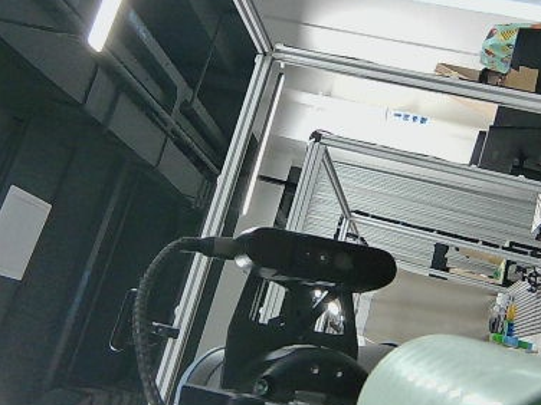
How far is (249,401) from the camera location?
9.03 inches

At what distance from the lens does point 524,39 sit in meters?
1.997

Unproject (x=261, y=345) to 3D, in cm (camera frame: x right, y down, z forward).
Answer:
(-0.5, 7.6, 36.2)

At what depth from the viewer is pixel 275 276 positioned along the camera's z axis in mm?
355

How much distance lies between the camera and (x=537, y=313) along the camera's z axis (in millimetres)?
2808

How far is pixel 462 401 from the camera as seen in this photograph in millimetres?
158

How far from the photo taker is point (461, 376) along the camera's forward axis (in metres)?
0.170

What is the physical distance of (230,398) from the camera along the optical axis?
0.228 meters

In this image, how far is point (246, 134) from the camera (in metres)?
1.429

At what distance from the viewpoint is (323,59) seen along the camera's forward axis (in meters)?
1.446
